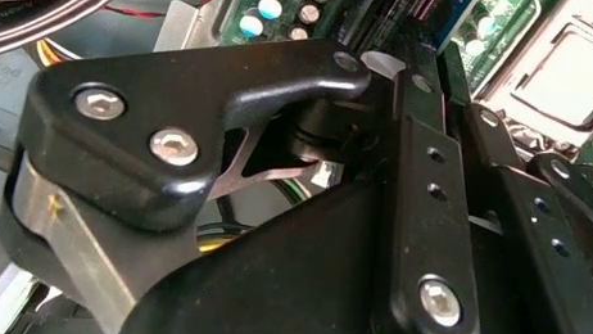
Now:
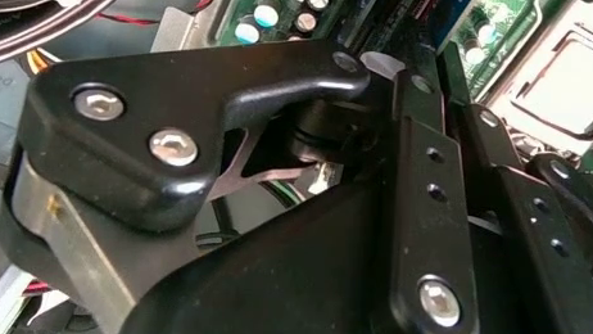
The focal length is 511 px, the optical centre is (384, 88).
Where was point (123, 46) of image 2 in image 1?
[127, 42]
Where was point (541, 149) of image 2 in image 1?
[539, 141]
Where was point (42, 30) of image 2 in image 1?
[54, 18]
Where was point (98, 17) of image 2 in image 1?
[104, 9]
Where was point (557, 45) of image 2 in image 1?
[556, 37]
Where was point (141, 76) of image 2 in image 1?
on the gripper
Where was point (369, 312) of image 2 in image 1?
on the gripper
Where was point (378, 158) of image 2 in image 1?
on the gripper
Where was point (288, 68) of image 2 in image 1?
on the gripper
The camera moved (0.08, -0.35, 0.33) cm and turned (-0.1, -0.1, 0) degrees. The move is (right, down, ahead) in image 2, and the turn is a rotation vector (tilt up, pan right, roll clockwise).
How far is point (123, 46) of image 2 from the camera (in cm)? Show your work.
Match in image 1: (127, 42)
Lens distortion: small
With the camera's turn undone = (127, 42) rotated by (0.1, 0.1, 0) degrees = (128, 41)
Shift in x = 128 − 123 = 5 px, too small to triangulate
Estimated depth ≈ 19.4 cm
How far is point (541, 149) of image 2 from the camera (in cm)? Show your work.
Match in image 1: (539, 141)
Lens distortion: small
With the camera's turn undone = (539, 141) rotated by (0.1, 0.1, 0) degrees = (540, 140)
Shift in y = 140 − 149 = -9 px, too small to triangulate
Estimated depth ≈ 19.7 cm
